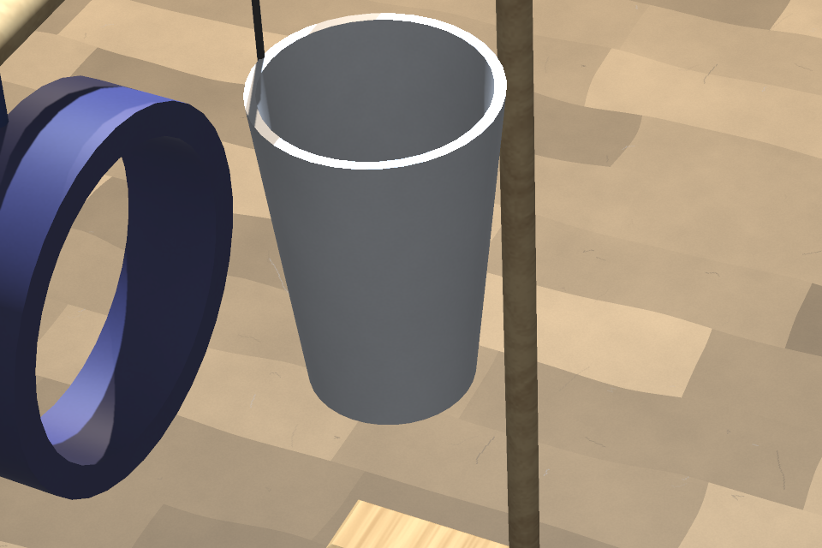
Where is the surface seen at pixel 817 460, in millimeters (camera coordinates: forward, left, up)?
(1053, -168, -77)

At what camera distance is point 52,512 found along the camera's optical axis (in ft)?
3.44

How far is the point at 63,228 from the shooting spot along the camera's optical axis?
531 mm

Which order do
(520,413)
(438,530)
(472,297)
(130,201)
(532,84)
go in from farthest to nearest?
(438,530), (520,413), (532,84), (472,297), (130,201)

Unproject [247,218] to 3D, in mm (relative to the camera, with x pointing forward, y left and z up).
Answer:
(1190, 77, 26)

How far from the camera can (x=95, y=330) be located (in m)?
1.13

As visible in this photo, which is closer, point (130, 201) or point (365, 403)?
point (130, 201)

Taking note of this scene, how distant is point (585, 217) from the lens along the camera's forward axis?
1180mm

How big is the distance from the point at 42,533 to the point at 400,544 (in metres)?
0.15

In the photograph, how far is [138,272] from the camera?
60.9 cm

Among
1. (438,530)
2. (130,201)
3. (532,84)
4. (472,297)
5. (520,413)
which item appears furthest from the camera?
(438,530)

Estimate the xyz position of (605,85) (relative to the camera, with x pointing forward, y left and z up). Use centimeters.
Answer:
(125.8, -9.6, 9.3)

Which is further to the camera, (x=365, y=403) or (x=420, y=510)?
(x=420, y=510)

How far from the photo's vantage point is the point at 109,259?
1171mm

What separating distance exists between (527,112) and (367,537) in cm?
24.1

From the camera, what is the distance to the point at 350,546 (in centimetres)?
101.0

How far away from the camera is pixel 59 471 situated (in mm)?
557

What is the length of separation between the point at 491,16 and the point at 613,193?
6.21 inches

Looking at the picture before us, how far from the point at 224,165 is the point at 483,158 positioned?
74mm

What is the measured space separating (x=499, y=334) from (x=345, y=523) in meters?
0.14

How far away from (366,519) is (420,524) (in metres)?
0.02

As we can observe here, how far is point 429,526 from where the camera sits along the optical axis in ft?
3.34
